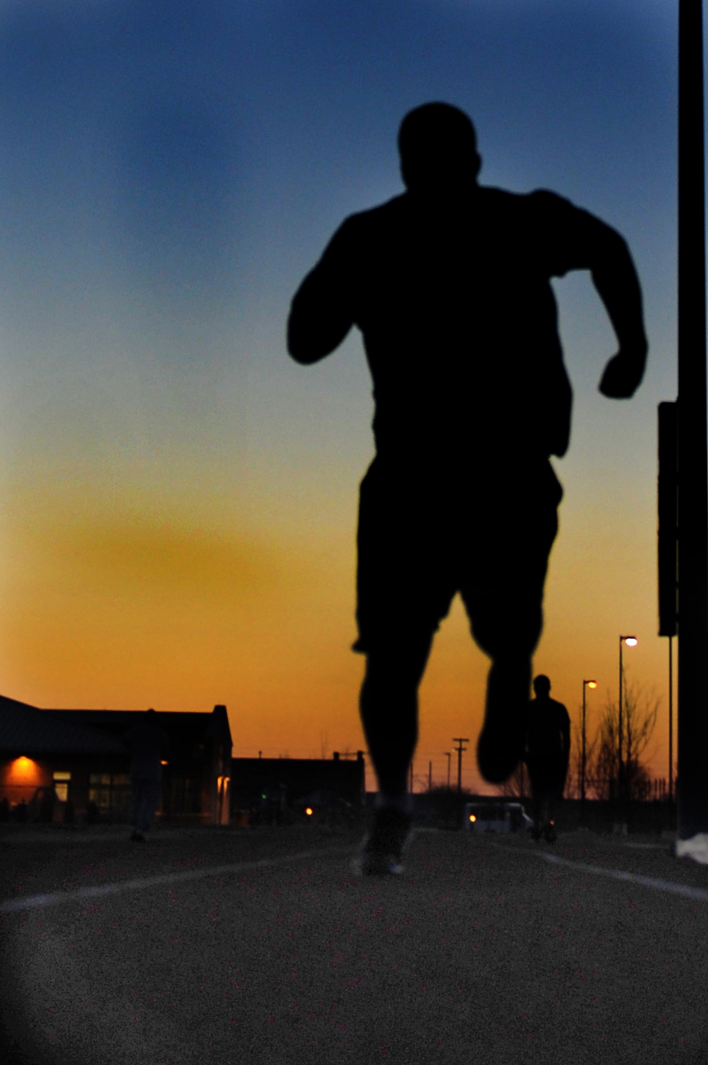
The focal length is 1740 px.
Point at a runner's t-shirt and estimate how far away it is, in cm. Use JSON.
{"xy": [459, 317], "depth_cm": 360.1}
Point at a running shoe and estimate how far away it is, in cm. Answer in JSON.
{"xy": [384, 843], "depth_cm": 459.2}
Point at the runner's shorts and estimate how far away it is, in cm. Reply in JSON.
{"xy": [455, 551], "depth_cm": 354.6}
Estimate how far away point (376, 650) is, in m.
3.745
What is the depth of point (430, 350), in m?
3.580
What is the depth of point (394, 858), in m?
4.694
